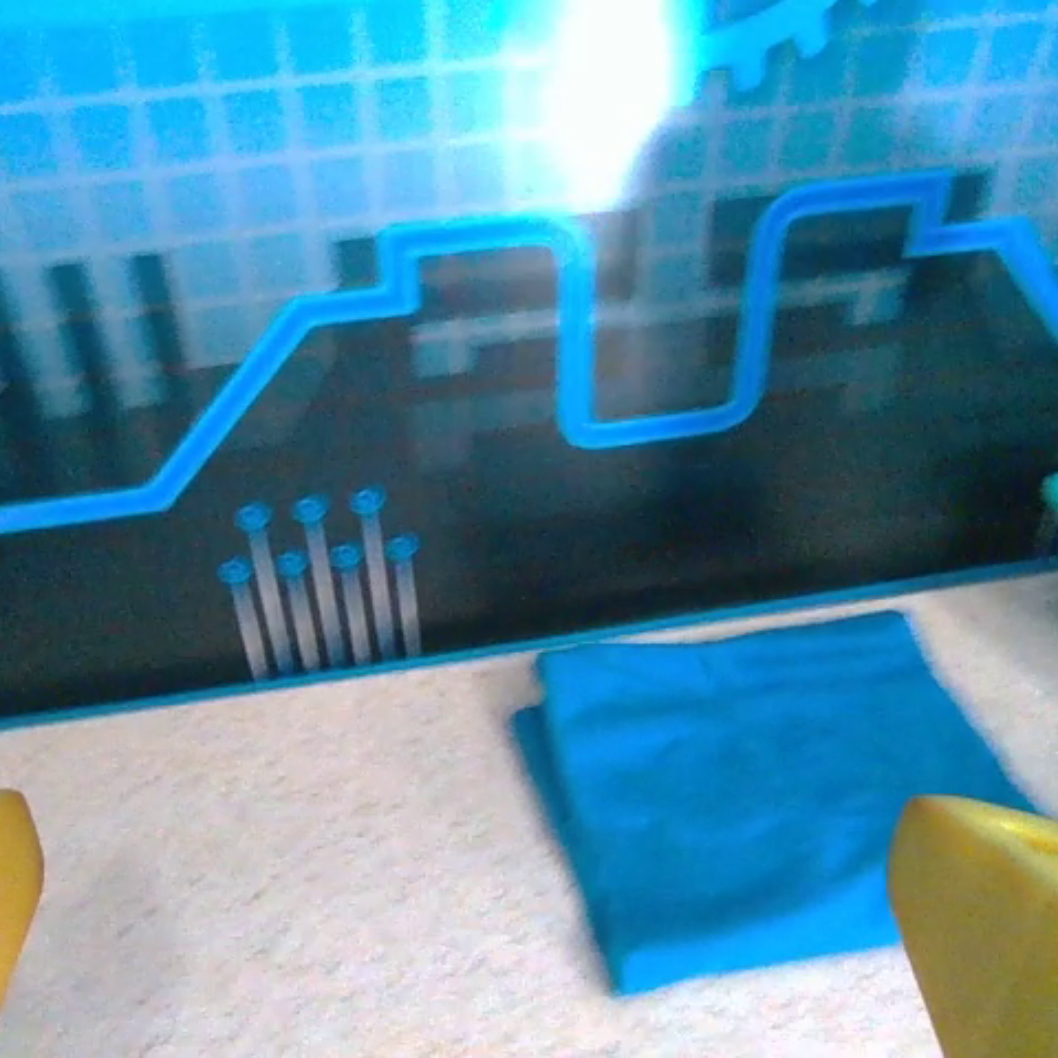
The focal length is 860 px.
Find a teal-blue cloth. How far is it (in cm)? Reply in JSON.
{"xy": [726, 783], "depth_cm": 46.4}
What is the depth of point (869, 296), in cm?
53.1
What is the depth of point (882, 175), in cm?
49.1
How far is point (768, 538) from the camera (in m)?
0.62
